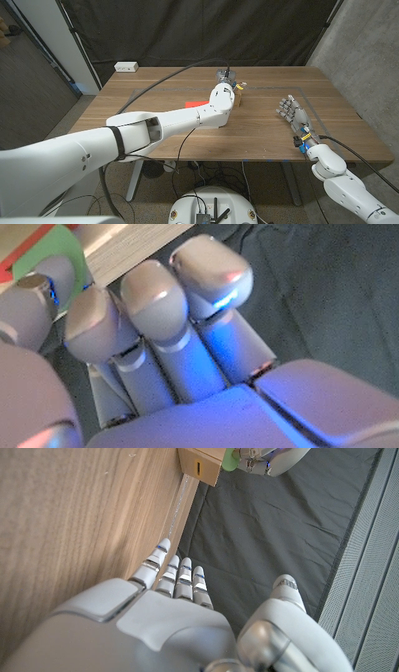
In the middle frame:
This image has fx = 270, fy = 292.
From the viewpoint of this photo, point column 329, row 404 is 7.2 cm away.
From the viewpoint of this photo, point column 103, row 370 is 10.2 cm away.
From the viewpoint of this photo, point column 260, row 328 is 50.3 cm away.
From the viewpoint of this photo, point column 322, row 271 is 49.6 cm away.
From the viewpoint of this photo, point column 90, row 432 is 52.7 cm away.
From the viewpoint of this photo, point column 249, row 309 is 50.3 cm away.
